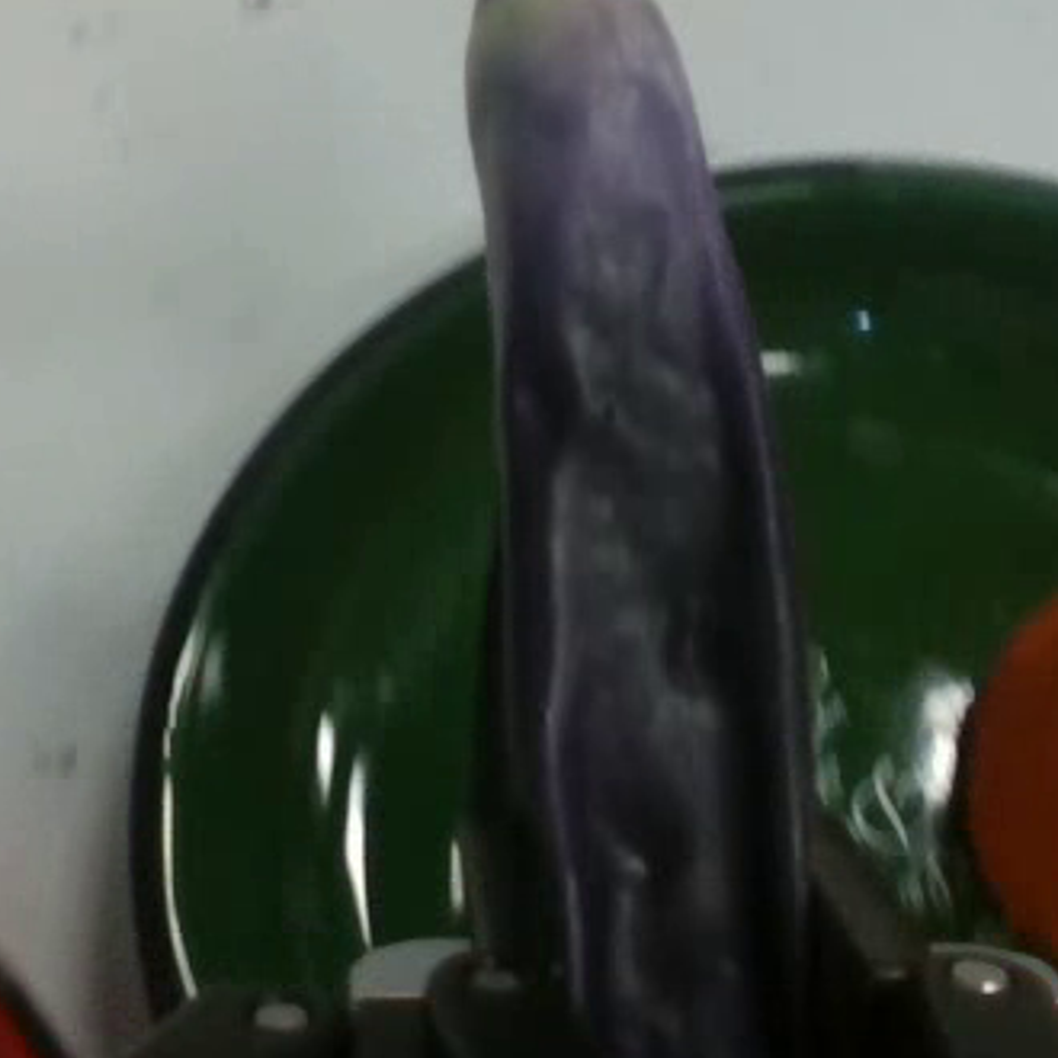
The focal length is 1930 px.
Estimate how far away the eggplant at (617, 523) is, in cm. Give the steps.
Real size ≈ 2.3 cm
Edge pixels: (500, 525), (776, 522)
Size in pixels = √((776 - 500)² + (525 - 522)²) = 276 px
Distance from the camera = focal length · real size / size in pixels = 1930 · 2.3 / 276 = 16.1 cm
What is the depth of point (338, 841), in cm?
31.2
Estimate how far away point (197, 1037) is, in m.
0.13
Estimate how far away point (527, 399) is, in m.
0.17
